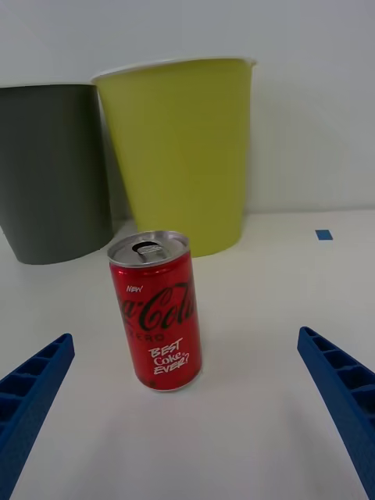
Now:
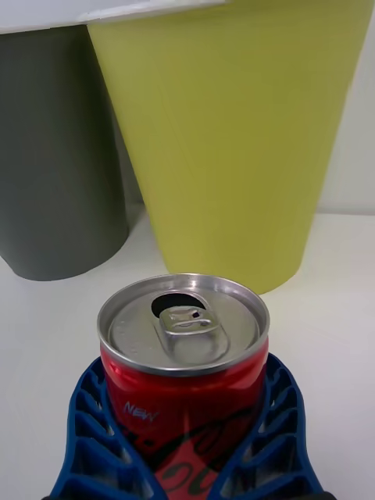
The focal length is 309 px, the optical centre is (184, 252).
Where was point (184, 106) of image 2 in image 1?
[154, 117]
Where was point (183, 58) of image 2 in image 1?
[153, 91]
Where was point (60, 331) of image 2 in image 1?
[65, 285]
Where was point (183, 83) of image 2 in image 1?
[153, 104]
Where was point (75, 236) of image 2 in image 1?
[75, 225]
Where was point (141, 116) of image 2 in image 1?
[128, 127]
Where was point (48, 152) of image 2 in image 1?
[63, 159]
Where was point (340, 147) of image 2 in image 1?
[260, 166]
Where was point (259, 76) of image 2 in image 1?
[193, 100]
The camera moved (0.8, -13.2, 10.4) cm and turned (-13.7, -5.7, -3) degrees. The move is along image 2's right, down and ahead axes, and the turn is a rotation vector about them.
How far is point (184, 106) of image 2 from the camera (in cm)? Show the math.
Same point in image 1: (154, 117)
Lens distortion: small
Corrected for the turn = (154, 117) rotated by (13.7, 5.7, 3) degrees = (193, 17)
Shift in y = 17 − 106 = -89 px
Pixels from centre = 17 − 252 = -235 px
Depth = (focal length × move down − pixels from centre × move ahead) ÷ shift = (309 × (-13.2) − (-235) × 10.4) ÷ (-89) = (-4078.8 − (-2444)) ÷ (-89) = -1634.8 ÷ (-89) = 18.4 cm
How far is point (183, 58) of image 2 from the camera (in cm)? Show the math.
Same point in image 1: (153, 91)
Lens distortion: small
Corrected for the turn = (153, 91) rotated by (13.7, 5.7, 3) degrees = (193, -19)
Shift in y = -19 − 58 = -77 px
Pixels from centre = -19 − 252 = -271 px
Depth = (focal length × move down − pixels from centre × move ahead) ÷ shift = (309 × (-13.2) − (-271) × 10.4) ÷ (-77) = (-4078.8 − (-2818.4)) ÷ (-77) = -1260.4 ÷ (-77) = 16.4 cm
